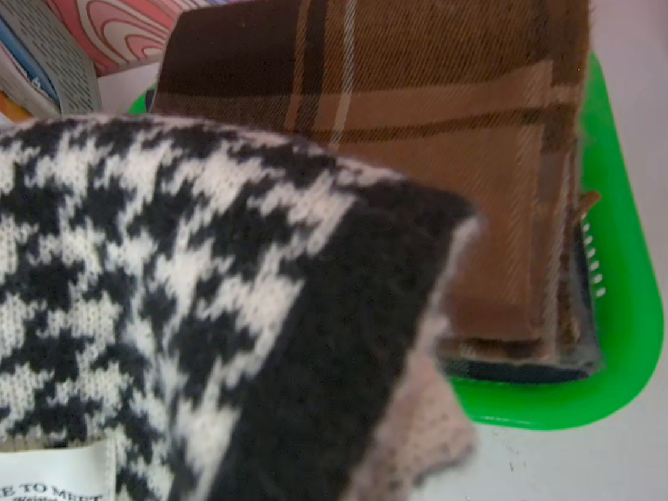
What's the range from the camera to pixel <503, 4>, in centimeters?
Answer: 24.8 cm
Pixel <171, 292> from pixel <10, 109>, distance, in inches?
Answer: 15.9 in
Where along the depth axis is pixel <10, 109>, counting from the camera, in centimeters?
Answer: 34.3 cm
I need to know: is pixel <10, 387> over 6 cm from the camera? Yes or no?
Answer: Yes
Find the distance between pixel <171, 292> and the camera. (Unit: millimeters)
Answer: 91 mm
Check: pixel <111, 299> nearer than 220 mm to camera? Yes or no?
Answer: Yes
